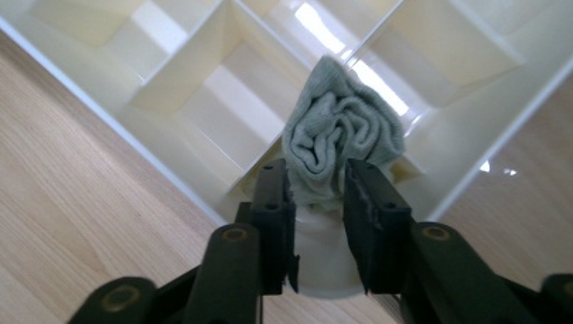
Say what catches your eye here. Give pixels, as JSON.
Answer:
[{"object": "rolled grey cloth", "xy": [340, 135]}]

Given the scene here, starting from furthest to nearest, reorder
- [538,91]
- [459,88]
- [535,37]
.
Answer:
[459,88], [535,37], [538,91]

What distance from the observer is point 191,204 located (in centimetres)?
18.0

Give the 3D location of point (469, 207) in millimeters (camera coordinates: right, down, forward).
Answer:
(106, 26, 177)

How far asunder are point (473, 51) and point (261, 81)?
109 mm

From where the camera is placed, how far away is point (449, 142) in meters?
0.137

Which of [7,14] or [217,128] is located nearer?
[7,14]

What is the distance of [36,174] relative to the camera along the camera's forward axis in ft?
0.595

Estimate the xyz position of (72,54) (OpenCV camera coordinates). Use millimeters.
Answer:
(-92, -46, 132)

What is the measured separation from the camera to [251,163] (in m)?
0.176

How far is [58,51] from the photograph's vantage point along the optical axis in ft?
0.389

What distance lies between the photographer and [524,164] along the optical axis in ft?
0.578

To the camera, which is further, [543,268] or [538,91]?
[543,268]

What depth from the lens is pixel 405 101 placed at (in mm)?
176

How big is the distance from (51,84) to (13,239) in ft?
0.310

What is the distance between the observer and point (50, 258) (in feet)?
0.596

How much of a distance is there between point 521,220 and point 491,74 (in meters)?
0.089

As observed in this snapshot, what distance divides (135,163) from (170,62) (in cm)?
7.4
